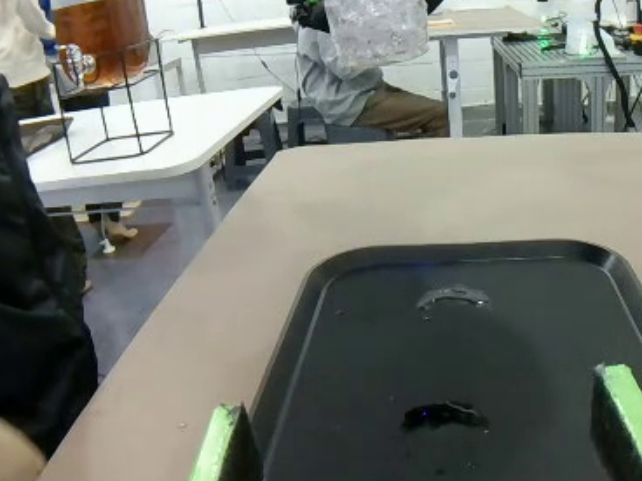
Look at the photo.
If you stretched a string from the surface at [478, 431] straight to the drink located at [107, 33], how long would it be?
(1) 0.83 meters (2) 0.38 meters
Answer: (1) 0.83 meters
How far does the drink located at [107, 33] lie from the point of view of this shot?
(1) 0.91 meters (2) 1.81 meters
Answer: (1) 0.91 meters
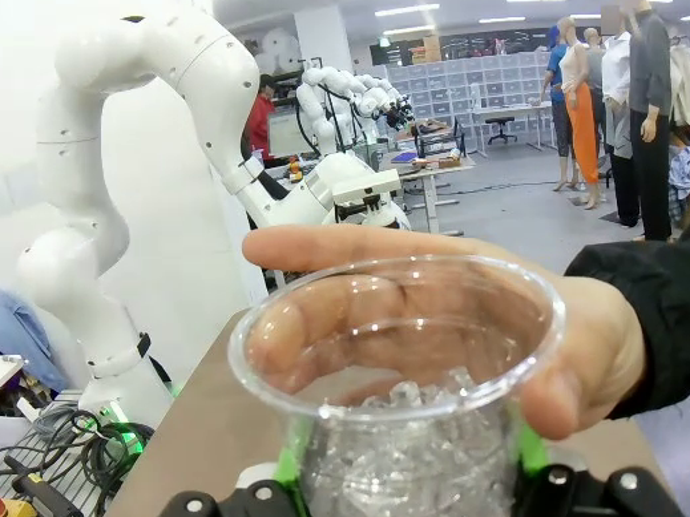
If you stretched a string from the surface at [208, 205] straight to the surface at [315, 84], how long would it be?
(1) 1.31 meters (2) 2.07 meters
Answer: (1) 1.31 meters
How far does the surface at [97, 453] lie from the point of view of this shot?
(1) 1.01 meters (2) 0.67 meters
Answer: (2) 0.67 meters
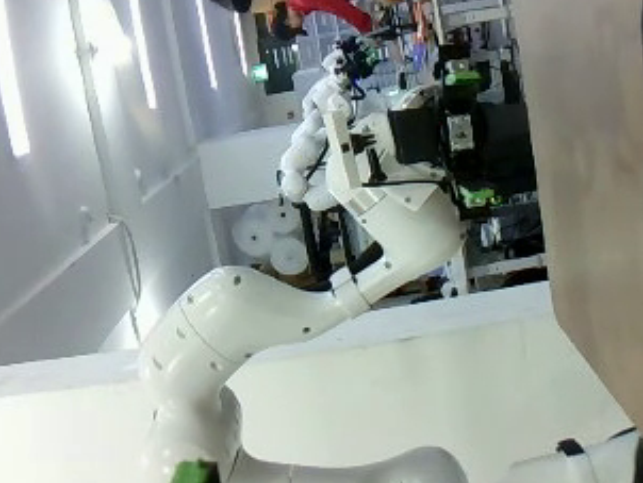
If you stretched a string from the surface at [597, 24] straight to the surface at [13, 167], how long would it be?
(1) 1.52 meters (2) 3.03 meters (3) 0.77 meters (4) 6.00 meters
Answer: (2) 3.03 meters
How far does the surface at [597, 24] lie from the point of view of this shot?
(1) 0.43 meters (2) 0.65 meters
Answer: (2) 0.65 meters
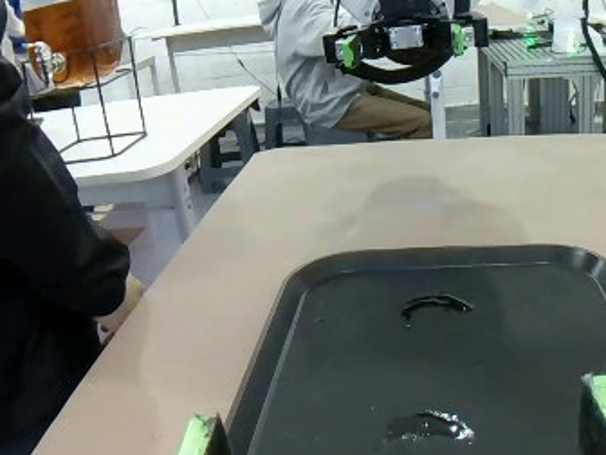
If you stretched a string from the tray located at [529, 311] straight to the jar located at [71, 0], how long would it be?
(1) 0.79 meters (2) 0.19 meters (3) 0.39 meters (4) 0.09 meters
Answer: (1) 0.79 meters
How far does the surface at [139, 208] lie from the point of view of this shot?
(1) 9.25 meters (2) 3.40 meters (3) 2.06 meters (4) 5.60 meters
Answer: (2) 3.40 meters
